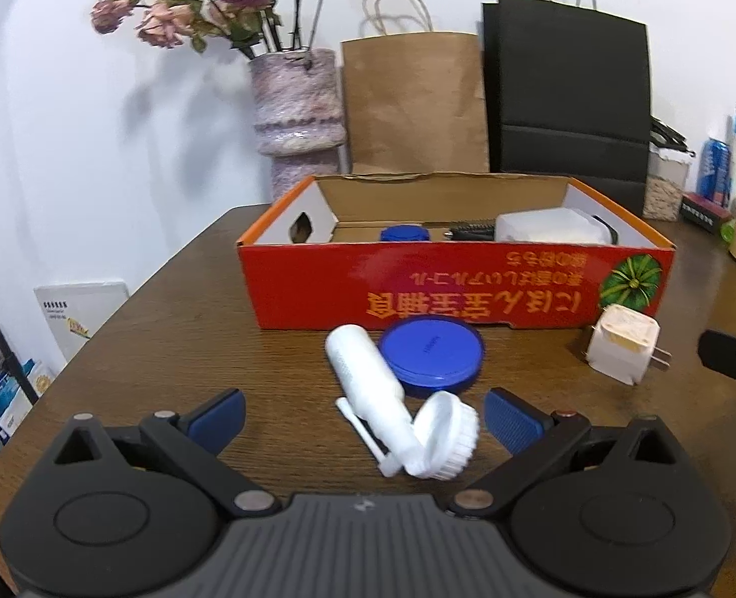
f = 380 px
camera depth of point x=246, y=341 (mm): 271
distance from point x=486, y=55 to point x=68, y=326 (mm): 1216
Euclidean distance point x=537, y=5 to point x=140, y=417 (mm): 632
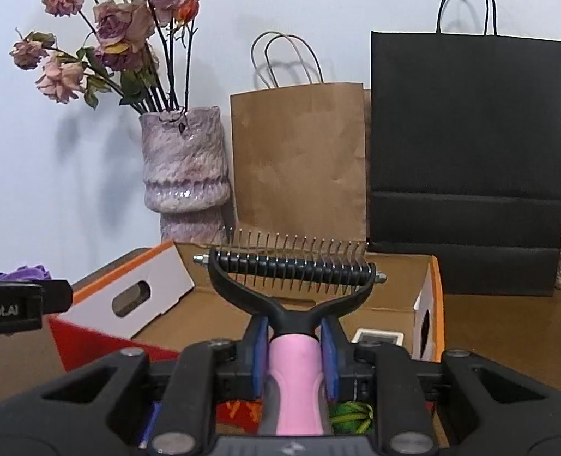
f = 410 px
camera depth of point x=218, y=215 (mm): 625
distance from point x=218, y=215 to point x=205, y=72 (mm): 243
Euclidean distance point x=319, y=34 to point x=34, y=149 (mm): 693
